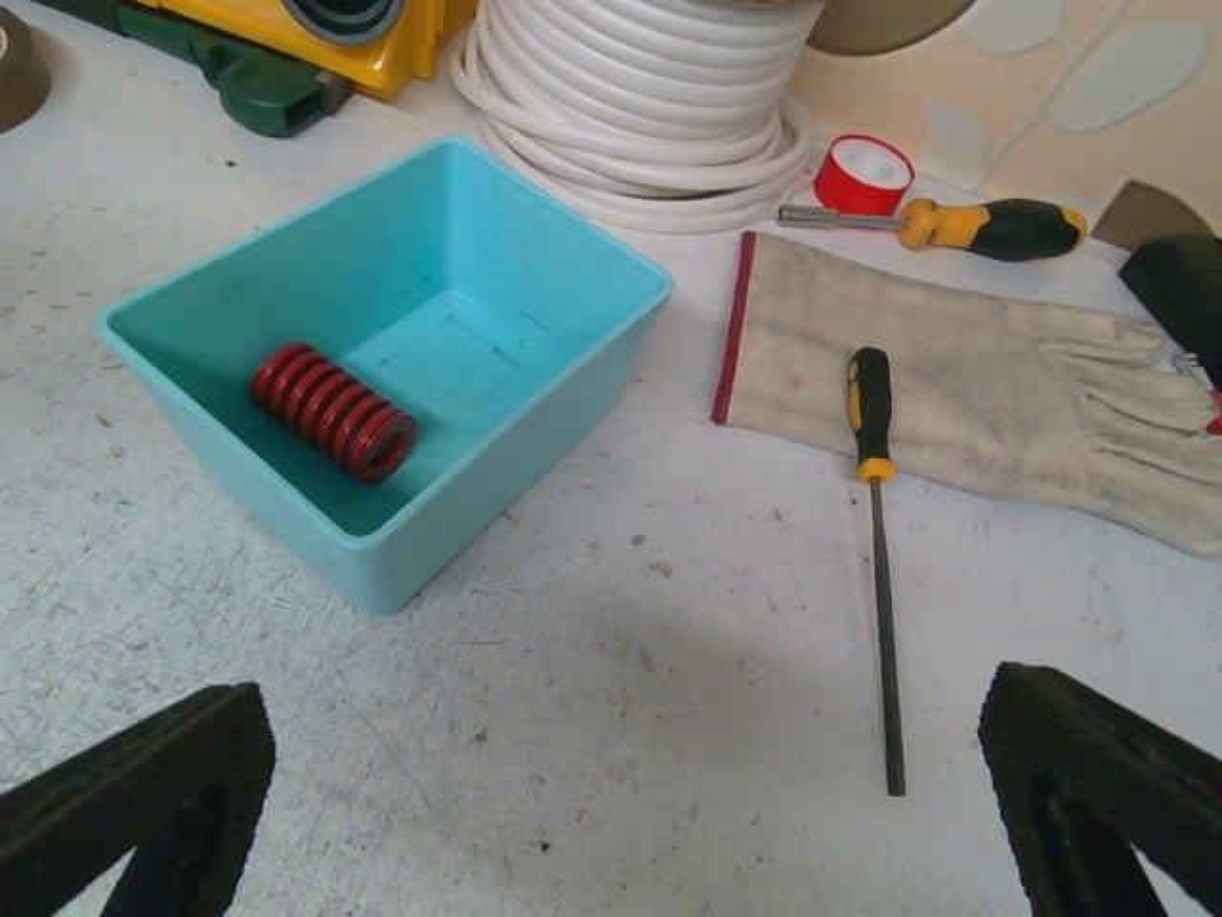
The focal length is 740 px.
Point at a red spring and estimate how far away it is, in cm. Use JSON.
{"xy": [302, 390], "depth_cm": 25.0}
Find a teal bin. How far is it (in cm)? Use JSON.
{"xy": [455, 287], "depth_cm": 32.6}
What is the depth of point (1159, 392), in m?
0.358
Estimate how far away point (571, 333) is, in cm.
29.9
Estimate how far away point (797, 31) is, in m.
0.340
